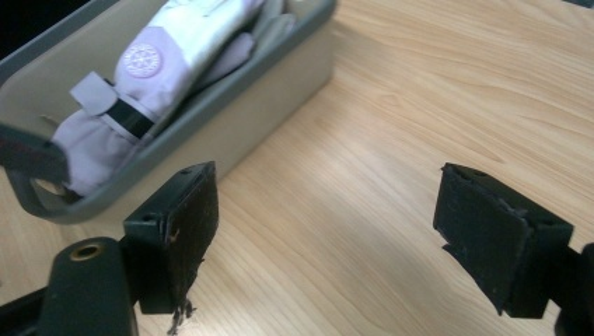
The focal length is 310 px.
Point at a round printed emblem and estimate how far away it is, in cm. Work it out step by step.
Pixel: (140, 55)
Opposite edges: (123, 60), (160, 60)
Size in the image = 160 - 123 = 37 px
True size ~ 2.9 cm
Depth = focal length * true size / size in the image = 310 * 2.9 / 37 = 24.3 cm
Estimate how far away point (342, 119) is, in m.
0.277
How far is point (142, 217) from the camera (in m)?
0.065
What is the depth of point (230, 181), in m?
0.268
